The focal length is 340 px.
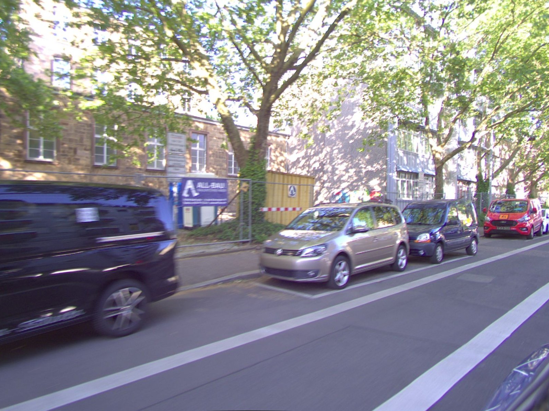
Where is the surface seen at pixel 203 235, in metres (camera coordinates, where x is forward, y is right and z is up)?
(11.21, -2.37, -0.96)

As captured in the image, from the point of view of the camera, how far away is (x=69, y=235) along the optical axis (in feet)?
11.6

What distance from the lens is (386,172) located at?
90.6 feet

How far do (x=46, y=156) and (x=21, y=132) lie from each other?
5.81ft

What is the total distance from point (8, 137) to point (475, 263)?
2238cm

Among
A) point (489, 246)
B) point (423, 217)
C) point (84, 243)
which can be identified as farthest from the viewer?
point (489, 246)

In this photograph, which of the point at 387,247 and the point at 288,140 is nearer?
the point at 387,247

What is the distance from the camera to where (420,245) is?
30.8 ft

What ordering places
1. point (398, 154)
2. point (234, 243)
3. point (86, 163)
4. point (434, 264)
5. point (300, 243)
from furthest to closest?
point (398, 154)
point (86, 163)
point (234, 243)
point (434, 264)
point (300, 243)

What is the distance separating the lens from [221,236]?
420 inches

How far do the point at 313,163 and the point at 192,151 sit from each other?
11225mm

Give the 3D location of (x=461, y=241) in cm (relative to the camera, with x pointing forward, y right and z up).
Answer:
(1042, 546, -102)

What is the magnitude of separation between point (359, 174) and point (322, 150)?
14.5 ft

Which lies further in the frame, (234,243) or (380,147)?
(380,147)

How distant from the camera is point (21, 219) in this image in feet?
10.4

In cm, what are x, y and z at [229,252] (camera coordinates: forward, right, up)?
(947, -127, -128)

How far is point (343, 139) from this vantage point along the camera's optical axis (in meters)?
29.2

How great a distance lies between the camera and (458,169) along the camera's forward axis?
3526 centimetres

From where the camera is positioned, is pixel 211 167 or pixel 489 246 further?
pixel 211 167

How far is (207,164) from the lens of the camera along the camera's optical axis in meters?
27.0

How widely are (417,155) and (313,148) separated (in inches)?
340

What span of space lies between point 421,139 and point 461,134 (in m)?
9.08

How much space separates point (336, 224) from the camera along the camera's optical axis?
7.15 m
